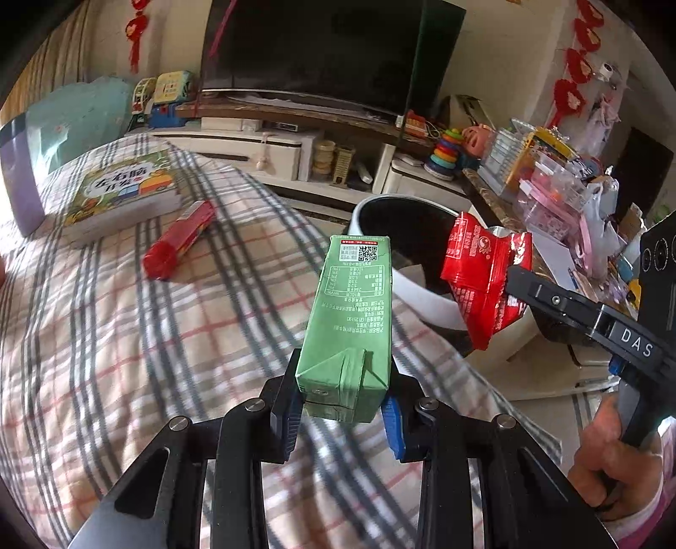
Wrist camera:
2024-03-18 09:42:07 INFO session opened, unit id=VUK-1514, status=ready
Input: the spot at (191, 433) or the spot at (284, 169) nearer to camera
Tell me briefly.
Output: The spot at (191, 433), it seems.
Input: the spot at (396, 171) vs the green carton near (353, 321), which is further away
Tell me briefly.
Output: Farther: the spot at (396, 171)
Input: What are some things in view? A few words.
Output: Green carton, book, red tube, television, bin, red wrapper
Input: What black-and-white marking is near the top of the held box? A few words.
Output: A QR code
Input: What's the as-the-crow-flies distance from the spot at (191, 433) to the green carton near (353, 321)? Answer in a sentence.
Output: It comes to 7.2 centimetres.
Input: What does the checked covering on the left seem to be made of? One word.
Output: Fabric
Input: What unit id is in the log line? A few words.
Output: VUK-1514
